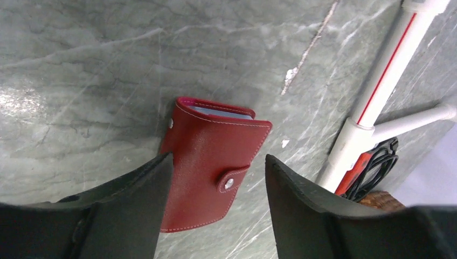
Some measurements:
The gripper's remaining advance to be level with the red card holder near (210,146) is 0.8 cm.
